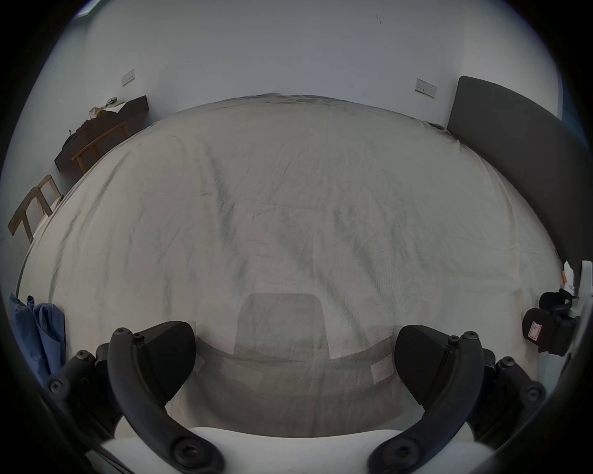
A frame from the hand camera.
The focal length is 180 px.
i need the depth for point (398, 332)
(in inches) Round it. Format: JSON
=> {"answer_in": 3}
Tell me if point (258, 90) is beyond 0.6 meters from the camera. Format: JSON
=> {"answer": true}
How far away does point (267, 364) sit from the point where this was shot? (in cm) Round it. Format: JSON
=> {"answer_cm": 8}
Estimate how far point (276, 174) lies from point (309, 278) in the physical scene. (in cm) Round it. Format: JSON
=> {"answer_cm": 13}
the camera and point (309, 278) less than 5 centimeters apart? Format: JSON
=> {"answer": false}
